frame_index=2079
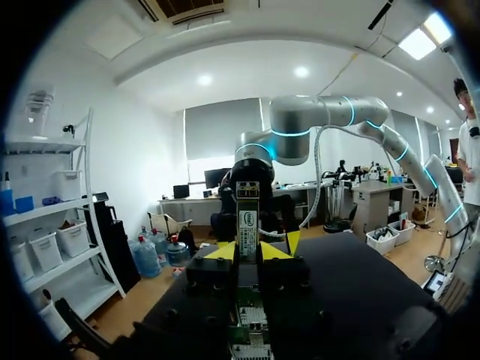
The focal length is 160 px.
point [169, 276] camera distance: 1.37 meters
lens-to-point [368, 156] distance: 2.53 meters
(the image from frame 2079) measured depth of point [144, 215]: 2.06 meters
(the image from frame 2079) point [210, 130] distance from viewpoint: 2.99 meters
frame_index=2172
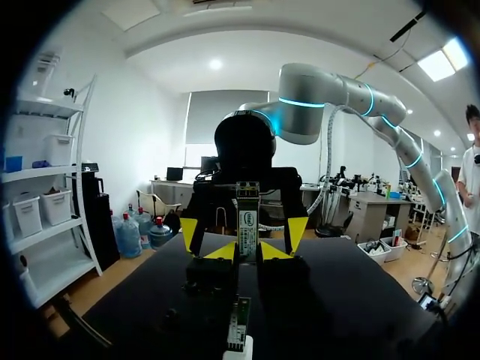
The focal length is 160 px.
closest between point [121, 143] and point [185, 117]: point [121, 143]
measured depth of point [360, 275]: 0.29 meters
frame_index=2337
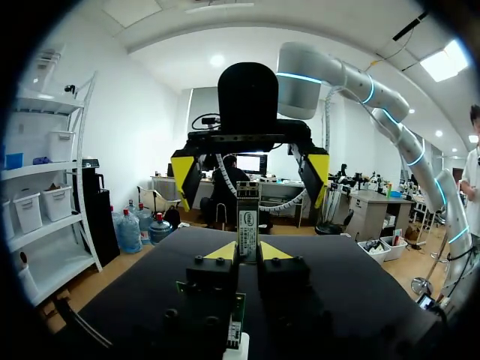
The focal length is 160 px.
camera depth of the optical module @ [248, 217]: 0.11 meters
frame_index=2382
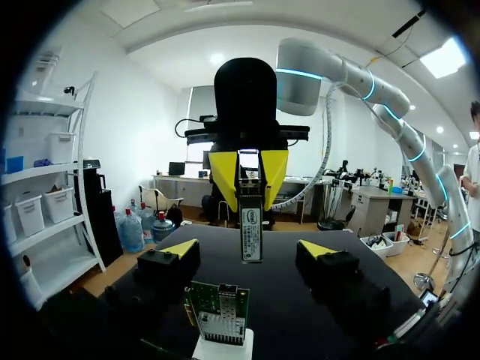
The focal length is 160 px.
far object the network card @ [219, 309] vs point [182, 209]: point [182, 209]
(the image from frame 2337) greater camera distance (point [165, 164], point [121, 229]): point [165, 164]
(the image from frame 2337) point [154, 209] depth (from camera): 1.72 meters
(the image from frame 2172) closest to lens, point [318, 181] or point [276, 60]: point [276, 60]
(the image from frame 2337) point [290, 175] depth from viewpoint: 2.81 meters
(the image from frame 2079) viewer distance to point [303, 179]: 2.84 meters
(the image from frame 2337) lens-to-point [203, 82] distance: 2.50 meters
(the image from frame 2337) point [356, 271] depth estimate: 0.31 meters
